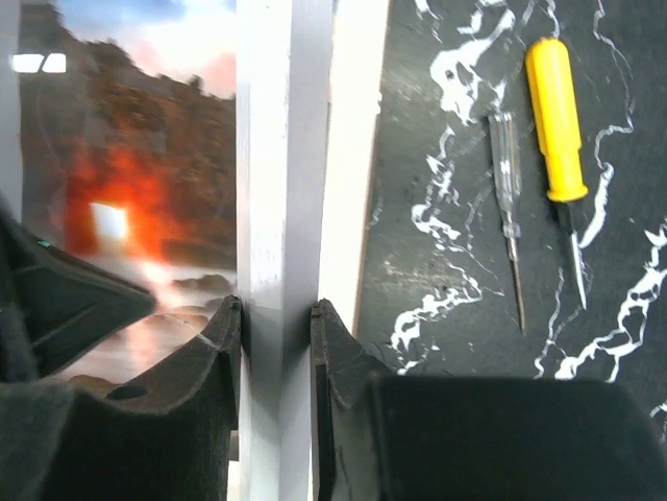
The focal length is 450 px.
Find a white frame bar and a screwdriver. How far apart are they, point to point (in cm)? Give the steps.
White frame bar: pixel (282, 63), depth ≈ 12.4 cm
Screwdriver: pixel (550, 75), depth ≈ 22.5 cm
Offset in the image plane ≈ 13.5 cm
Depth offset = 22.5 - 12.4 = 10.1 cm
Distance = sqrt(offset in the image plane^2 + depth offset^2) = sqrt(13.5^2 + 10.1^2) = 16.9 cm
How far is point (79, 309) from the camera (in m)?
0.245
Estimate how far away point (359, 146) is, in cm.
25.6
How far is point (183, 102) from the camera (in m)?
0.255
